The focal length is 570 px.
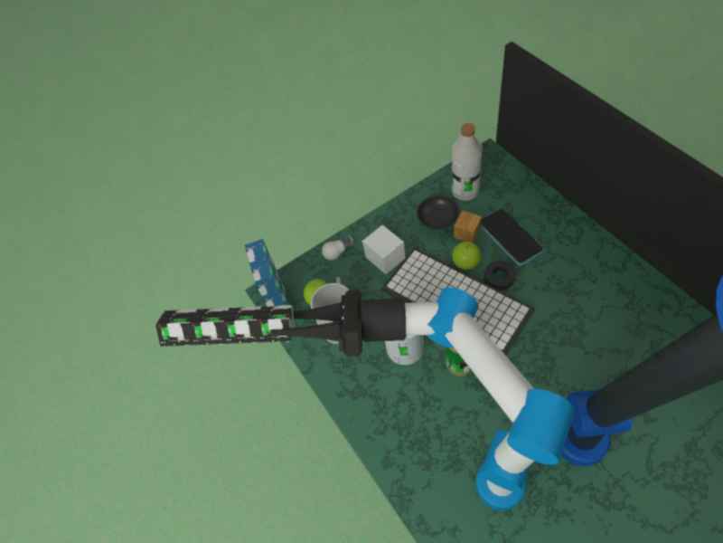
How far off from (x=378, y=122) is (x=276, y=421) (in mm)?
1400

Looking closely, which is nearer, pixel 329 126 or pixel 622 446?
pixel 622 446

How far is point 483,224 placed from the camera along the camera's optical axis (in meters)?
1.325

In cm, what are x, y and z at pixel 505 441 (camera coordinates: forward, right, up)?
(79.7, 20.1, -23.6)

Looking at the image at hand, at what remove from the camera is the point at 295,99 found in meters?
2.731

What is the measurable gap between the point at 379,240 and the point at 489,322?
0.976 ft

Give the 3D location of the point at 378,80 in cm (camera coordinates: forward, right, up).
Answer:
(273.2, 8.0, 91.3)

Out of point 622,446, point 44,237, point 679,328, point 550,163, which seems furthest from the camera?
point 44,237

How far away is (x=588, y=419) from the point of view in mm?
883

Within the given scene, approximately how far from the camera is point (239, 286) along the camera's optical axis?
217.6 centimetres

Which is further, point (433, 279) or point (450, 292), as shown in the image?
point (433, 279)

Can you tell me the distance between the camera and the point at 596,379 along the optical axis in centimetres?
110.3

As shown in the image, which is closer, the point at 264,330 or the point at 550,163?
the point at 264,330

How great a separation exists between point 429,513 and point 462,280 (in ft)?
1.578

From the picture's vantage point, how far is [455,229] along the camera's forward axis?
1.297 metres

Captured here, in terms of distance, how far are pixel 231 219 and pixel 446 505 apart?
64.64 inches

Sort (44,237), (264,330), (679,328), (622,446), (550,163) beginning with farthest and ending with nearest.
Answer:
(44,237) → (550,163) → (679,328) → (622,446) → (264,330)

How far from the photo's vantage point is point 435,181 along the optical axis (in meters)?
1.426

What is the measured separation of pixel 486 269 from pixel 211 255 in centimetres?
134.6

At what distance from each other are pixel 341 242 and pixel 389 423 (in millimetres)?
429

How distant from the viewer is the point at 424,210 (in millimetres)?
1369

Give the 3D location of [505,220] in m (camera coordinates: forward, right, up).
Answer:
(1.325, 0.334, 0.118)

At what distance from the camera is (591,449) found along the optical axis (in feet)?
3.284
